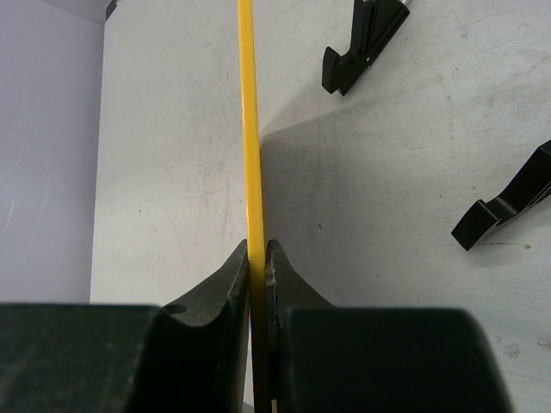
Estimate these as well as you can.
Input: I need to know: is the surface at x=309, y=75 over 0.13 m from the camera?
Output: yes
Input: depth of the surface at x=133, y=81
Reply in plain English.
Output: Around 0.612 m.
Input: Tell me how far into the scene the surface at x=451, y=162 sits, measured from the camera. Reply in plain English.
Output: Roughly 0.205 m.
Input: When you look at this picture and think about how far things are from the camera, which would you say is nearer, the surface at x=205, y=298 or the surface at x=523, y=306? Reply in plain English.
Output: The surface at x=205, y=298, by the look of it.
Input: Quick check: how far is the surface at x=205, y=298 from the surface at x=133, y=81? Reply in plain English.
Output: Best guess: 0.636 m.
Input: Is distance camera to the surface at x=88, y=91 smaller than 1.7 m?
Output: yes
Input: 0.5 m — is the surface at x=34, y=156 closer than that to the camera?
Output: no
